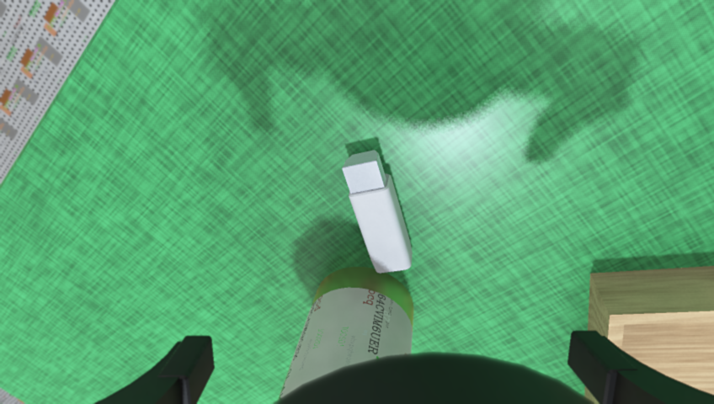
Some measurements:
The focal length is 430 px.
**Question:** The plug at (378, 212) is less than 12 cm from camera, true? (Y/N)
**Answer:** N.

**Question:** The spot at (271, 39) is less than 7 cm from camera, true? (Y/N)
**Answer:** N.

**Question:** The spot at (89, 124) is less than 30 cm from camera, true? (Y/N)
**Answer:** Y.

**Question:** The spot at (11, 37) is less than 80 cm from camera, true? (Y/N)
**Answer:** N.

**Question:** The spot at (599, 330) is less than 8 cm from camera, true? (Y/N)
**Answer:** N.

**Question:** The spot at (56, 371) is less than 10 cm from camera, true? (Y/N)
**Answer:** N.

